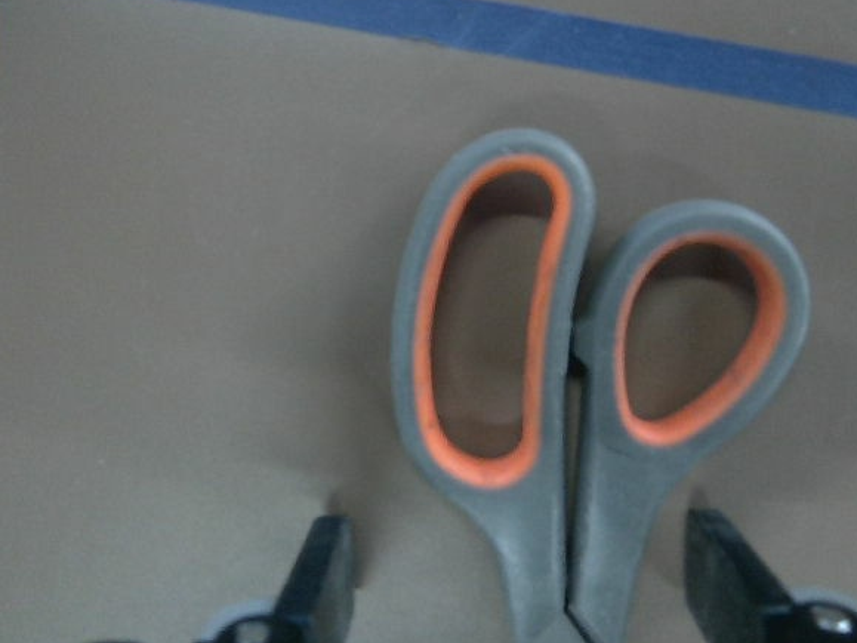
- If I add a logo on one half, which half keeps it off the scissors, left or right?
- left
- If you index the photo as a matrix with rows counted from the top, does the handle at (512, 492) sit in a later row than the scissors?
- no
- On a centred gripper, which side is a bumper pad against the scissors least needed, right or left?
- left
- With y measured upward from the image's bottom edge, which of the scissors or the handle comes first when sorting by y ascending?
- the scissors
